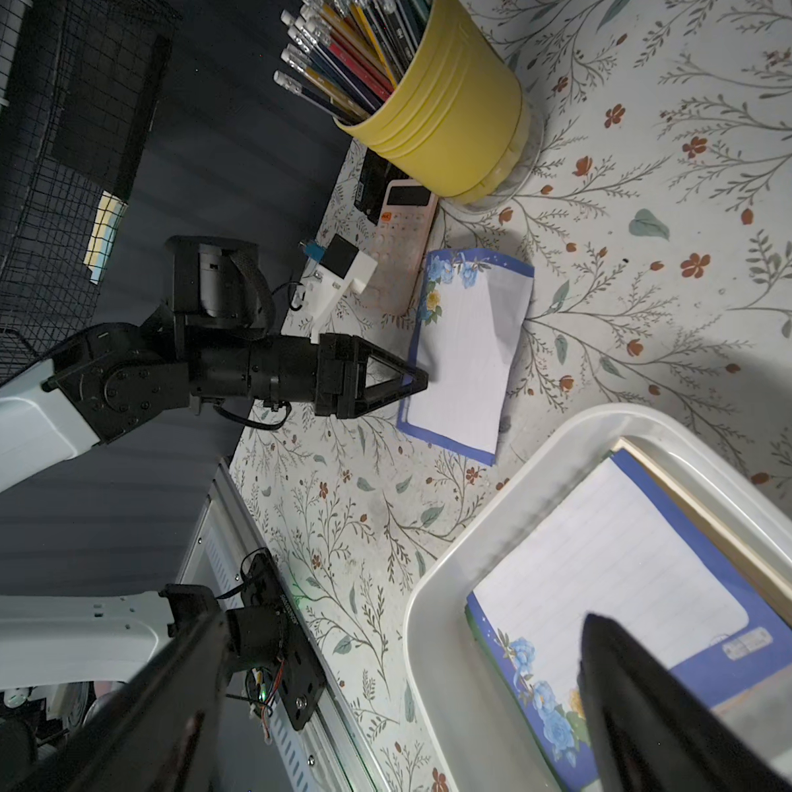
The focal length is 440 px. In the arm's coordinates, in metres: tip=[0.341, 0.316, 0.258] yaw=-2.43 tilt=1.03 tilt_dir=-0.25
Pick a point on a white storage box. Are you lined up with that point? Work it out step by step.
White storage box: pixel (484, 543)
Going straight down, the gripper lands at: (689, 584)
Gap right in the picture ≈ -0.117 m
Gap up in the picture ≈ 0.020 m
Picture right, in the arm's axes = (cos(yaw), sin(yaw)) = (cos(-2.43), sin(-2.43)) = (-0.757, -0.653)
Picture up, in the arm's axes = (-sin(yaw), cos(yaw)) = (0.653, -0.757)
Move = gap right * picture right + gap up * picture up = -0.117 * (-0.757, -0.653) + 0.020 * (0.653, -0.757) = (0.102, 0.061) m
New position = tip + move = (0.341, 0.316) + (0.102, 0.061) = (0.443, 0.377) m
Distance to move = sqrt(0.102^2 + 0.061^2) = 0.119 m
Lined up (within 0.02 m)? 0.119 >= 0.02, so no
